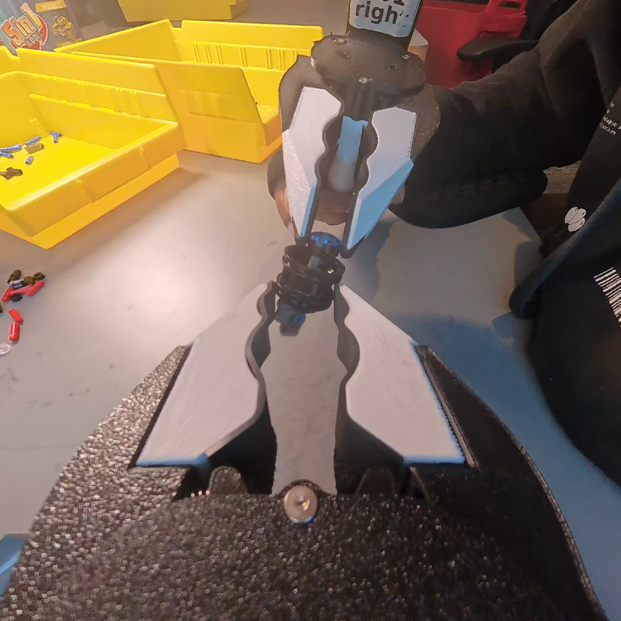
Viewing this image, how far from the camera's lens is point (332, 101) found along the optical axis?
0.552ft

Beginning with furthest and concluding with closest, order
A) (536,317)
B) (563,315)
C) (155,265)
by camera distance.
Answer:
(155,265), (536,317), (563,315)

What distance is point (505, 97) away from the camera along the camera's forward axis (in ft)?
0.92

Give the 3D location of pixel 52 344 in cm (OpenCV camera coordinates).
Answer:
(-19.2, 2.6, 22.0)

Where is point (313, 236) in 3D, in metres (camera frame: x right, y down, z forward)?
(0.002, -0.034, 0.135)

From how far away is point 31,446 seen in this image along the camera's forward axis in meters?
0.17

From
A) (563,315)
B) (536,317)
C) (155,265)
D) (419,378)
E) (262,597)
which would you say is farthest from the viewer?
(155,265)

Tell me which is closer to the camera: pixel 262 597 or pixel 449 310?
pixel 262 597

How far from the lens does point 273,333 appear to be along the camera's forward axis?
0.22 metres

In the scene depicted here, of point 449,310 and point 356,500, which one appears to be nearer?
point 356,500

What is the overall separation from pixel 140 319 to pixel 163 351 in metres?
0.04

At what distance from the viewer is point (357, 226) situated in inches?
5.38

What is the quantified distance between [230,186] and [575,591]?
1.288ft

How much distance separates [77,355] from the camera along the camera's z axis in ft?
0.70

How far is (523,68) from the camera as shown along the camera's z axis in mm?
276

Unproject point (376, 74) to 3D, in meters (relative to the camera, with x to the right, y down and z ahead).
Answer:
(0.039, -0.139, 0.177)

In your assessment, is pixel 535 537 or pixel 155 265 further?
pixel 155 265

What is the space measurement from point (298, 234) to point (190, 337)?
0.433ft

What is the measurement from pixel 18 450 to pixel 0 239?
9.85 inches

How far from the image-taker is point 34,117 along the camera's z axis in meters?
0.45

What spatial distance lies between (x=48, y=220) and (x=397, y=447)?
0.34 metres

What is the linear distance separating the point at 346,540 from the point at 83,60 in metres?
0.52

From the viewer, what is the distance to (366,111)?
0.611 ft
